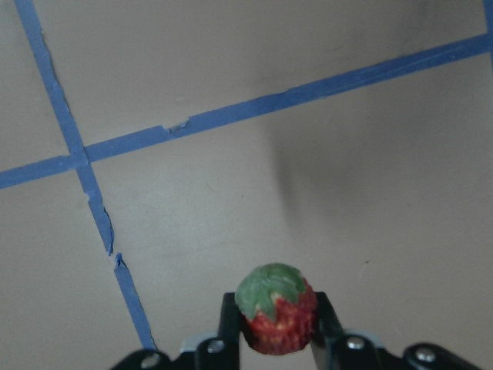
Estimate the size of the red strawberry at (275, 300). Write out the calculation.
Physical span ~ 3.3 cm
Edge pixels: (266, 264), (289, 352)
Span in the image = sqrt((289 - 266)**2 + (352 - 264)**2) = 91 px
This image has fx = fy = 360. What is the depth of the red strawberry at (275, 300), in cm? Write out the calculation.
Depth = focal length * physical span / span in the image = 360 * 3.3 / 91 = 13.1 cm
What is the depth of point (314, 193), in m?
0.21
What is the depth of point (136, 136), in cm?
20.9
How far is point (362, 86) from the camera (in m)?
0.20
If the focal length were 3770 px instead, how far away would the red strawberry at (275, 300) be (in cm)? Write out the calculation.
Depth = focal length * physical span / span in the image = 3770 * 3.3 / 91 = 136.7 cm
